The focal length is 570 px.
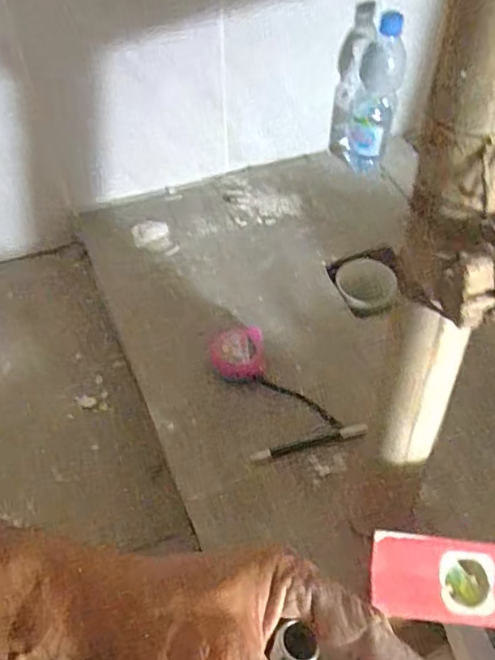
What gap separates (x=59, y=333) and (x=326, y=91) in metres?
0.57

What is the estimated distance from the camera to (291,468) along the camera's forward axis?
65.1 centimetres

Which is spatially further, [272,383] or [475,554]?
[272,383]

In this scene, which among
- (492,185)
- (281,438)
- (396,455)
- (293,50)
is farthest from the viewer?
(293,50)

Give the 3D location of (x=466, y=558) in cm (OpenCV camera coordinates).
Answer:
(16.8, 17.6, 41.5)

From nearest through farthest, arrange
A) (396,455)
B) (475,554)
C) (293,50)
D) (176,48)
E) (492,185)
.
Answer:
(492,185) → (475,554) → (396,455) → (176,48) → (293,50)

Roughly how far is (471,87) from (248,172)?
2.140 ft

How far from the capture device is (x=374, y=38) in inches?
33.83

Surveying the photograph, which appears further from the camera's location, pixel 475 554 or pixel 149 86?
pixel 149 86

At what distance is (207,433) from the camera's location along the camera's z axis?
26.73 inches

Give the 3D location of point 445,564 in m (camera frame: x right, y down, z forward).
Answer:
(0.149, 0.177, 0.410)

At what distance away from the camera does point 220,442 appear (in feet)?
2.20

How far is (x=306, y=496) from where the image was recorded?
0.64 metres

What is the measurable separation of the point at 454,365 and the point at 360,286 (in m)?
0.36

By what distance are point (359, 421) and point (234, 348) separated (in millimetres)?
177

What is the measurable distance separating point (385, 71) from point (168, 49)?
316 mm

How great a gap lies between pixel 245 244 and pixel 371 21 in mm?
375

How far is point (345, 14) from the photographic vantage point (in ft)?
2.91

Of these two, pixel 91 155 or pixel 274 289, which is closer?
pixel 274 289

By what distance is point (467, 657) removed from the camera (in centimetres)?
48.6

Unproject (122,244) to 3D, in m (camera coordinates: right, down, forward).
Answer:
(-0.186, -0.126, 0.896)

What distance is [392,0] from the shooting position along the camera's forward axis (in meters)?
0.83

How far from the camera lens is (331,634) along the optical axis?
235 mm
